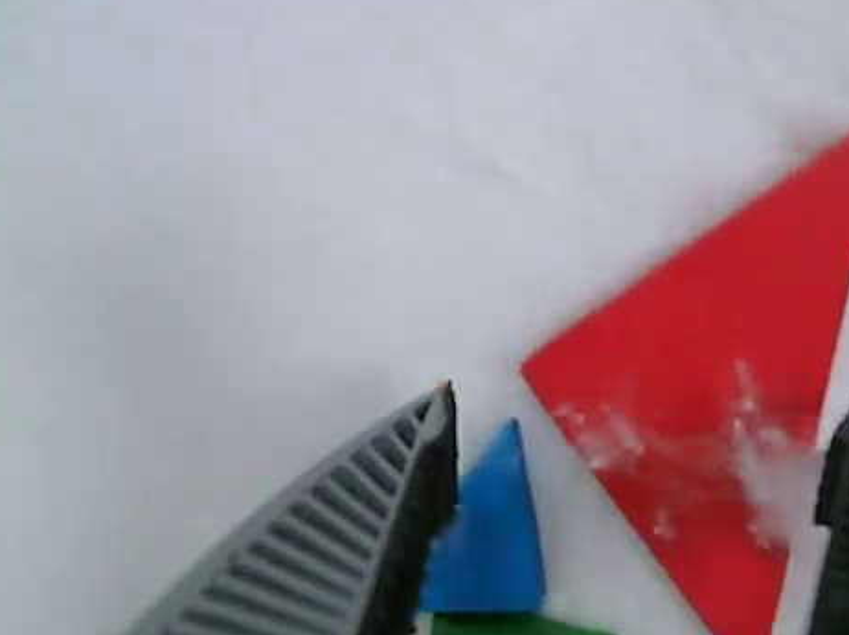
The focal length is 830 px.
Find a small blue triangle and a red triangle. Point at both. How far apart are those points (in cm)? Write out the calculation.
Small blue triangle: at (486, 534), depth ≈ 16.1 cm
Red triangle: at (728, 362), depth ≈ 15.4 cm
Difference in the image plane ≈ 5.7 cm
Depth difference = 16.1 - 15.4 = 0.7 cm
Straight-line distance = sqrt(difference in the image plane^2 + depth difference^2) = sqrt(5.7^2 + 0.7^2) = 5.7 cm
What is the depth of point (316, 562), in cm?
9.1
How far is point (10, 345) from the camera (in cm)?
18.4
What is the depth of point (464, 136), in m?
0.157
